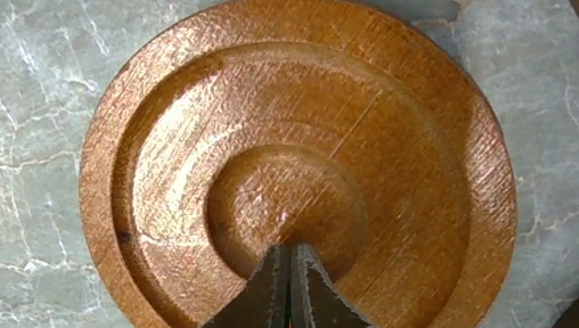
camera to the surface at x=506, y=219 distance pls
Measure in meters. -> Its depth is about 0.132 meters.
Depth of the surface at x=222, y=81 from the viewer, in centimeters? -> I'd estimate 13.8 centimeters.
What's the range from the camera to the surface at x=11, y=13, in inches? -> Its depth is about 5.8 inches.
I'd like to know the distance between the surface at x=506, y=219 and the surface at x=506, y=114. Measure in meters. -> Straight line: 0.025 meters.
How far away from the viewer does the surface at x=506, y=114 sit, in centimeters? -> The depth is 13.6 centimeters.
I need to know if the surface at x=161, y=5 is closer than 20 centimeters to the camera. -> Yep
